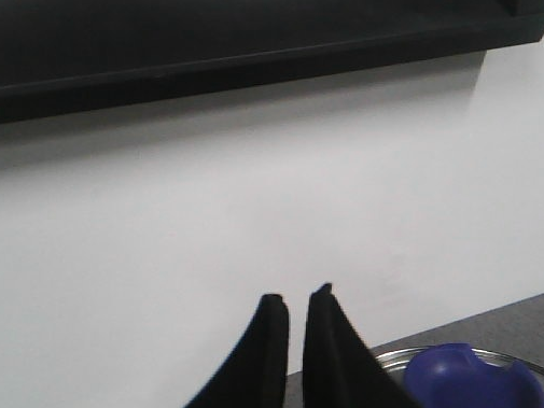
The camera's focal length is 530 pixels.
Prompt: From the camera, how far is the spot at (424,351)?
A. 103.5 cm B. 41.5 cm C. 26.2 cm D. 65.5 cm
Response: C

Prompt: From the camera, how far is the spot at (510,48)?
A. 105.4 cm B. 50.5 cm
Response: B

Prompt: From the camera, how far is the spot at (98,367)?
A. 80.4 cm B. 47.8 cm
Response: B

